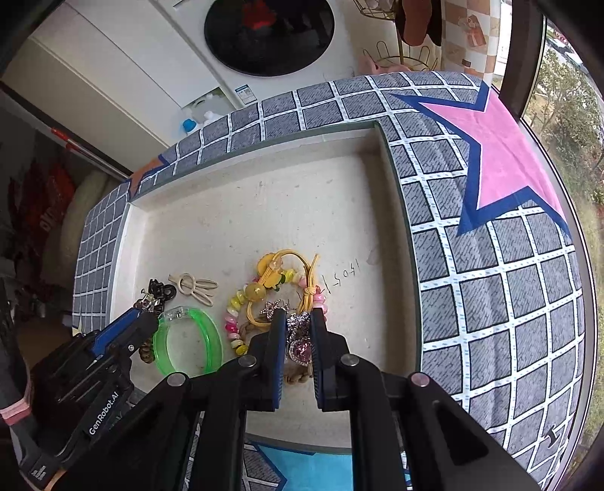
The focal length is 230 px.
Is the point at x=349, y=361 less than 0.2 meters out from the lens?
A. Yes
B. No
A
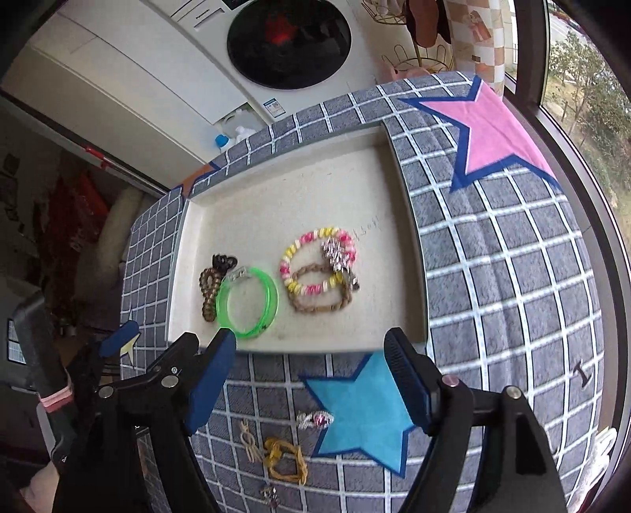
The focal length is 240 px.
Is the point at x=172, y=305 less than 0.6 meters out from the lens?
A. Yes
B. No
A
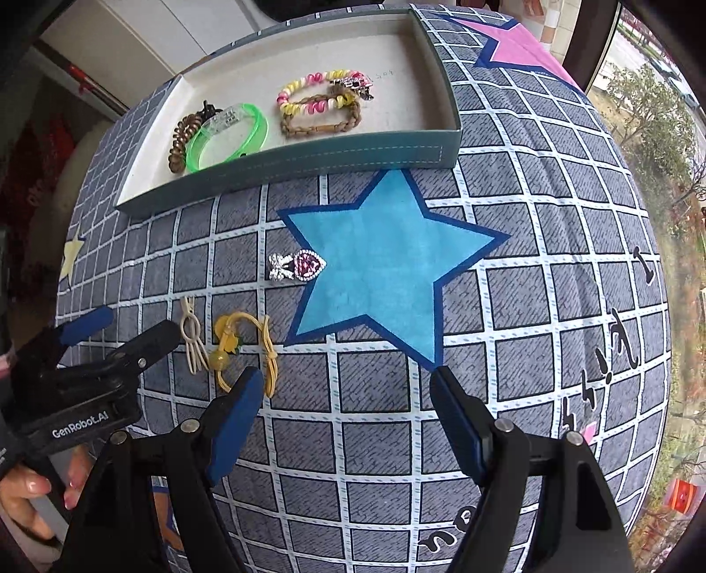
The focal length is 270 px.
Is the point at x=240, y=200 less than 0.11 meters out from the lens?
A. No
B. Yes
A
